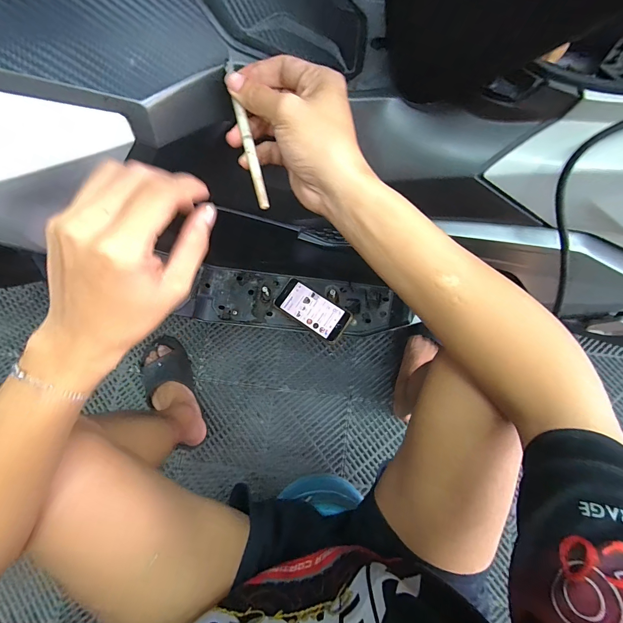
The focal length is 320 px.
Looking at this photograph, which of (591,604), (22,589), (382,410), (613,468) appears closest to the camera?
(591,604)

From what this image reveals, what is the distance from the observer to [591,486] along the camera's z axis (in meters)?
0.200

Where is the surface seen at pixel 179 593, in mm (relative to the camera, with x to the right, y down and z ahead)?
(-133, 284, 324)

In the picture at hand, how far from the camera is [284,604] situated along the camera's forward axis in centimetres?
33.7

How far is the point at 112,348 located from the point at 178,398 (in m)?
0.562

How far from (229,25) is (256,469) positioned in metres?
0.798

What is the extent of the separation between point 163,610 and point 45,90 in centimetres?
44.3

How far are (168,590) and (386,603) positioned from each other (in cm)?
21.0

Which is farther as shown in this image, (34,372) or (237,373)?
(237,373)

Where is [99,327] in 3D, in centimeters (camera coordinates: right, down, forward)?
(-13.8, 1.0, 20.9)

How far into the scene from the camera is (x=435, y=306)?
253mm

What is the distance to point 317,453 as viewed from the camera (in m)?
0.784

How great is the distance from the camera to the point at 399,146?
13.18 inches

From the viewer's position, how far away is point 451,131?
31.0cm

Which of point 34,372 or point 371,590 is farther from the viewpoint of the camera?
point 371,590

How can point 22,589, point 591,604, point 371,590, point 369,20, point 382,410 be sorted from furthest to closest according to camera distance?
point 382,410 > point 369,20 > point 371,590 > point 22,589 > point 591,604

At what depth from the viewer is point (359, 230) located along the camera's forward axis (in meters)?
0.252

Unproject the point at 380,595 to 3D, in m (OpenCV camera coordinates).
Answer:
(0.062, 0.254, 0.288)

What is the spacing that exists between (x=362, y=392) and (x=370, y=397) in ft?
0.079

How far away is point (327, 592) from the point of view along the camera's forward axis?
0.340 meters

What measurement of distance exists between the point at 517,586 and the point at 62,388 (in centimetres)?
32.8

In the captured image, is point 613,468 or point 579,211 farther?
point 579,211

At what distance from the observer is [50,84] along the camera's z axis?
215 millimetres
